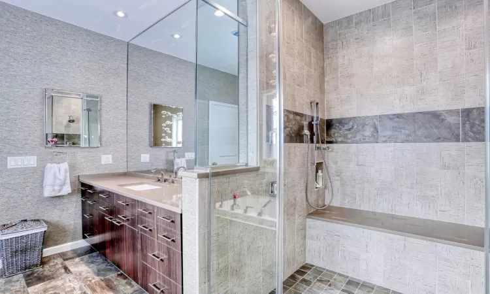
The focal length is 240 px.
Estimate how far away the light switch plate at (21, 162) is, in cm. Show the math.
Opposite edges: (7, 162), (36, 161)
Physical span ~ 31.2 cm
Span in the image = sqrt((36 - 7)**2 + (162 - 161)**2) = 29 px
Distance from the camera = focal length * physical span / span in the image = 240 * 31.2 / 29 = 258.2 cm
